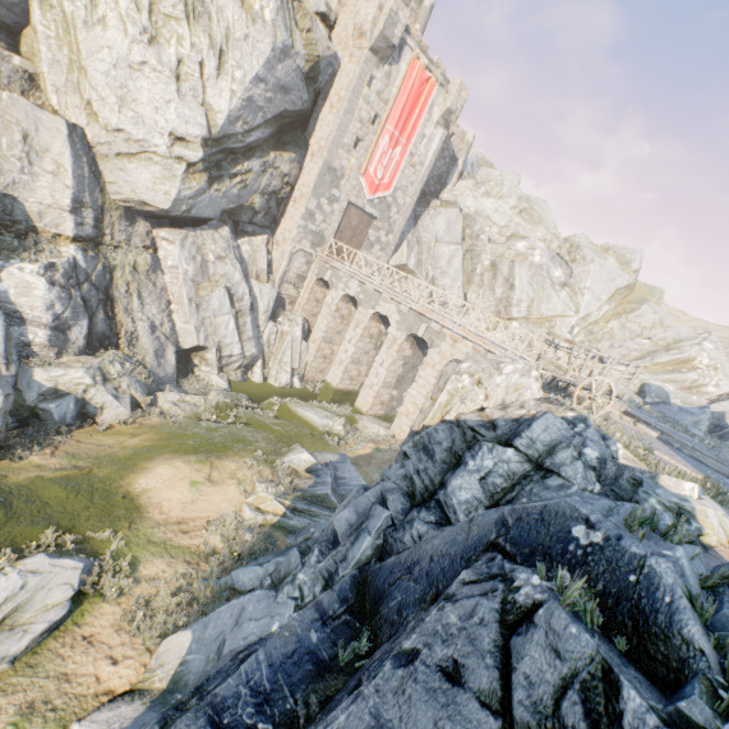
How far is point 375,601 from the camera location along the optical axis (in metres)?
6.04

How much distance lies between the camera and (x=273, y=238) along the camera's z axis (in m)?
27.5

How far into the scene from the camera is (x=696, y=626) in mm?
2925

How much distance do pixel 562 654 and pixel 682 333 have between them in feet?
131

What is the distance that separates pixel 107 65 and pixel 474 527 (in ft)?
75.1

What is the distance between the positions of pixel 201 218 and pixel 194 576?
60.5 ft

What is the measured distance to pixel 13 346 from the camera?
567 inches

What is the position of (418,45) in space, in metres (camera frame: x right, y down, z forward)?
(3.37, -20.01, 25.18)

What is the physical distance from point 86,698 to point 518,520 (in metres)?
8.20

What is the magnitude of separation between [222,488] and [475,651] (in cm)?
1190

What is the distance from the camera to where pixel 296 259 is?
88.8 feet

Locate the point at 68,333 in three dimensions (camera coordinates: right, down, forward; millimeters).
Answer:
(-11553, -1214, 16070)

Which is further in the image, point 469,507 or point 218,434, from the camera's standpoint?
point 218,434

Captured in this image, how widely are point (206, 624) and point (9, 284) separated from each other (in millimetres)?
14229

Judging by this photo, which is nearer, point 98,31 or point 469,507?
point 469,507

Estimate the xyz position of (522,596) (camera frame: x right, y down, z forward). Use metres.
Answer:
(1.29, 1.89, 3.35)

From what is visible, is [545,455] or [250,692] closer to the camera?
[250,692]

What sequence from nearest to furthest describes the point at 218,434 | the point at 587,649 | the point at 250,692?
the point at 587,649
the point at 250,692
the point at 218,434

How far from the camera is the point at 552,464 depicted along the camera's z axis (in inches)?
270

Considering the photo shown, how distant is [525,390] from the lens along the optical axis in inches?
377

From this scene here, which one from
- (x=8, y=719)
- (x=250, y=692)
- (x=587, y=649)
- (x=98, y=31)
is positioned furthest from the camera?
(x=98, y=31)

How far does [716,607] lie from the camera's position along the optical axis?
320 centimetres

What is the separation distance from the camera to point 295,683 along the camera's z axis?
4661 millimetres
